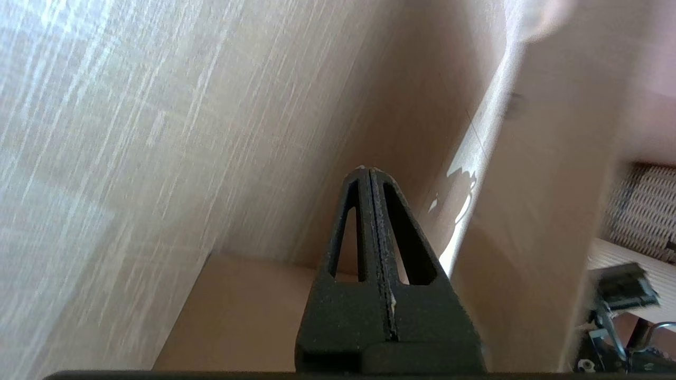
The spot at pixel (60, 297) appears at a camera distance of 15cm.
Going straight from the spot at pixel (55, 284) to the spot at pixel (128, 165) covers 6cm.
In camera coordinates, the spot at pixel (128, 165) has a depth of 15cm.
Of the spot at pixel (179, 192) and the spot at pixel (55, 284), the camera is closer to the spot at pixel (55, 284).
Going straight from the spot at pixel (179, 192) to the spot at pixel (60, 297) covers 7cm.
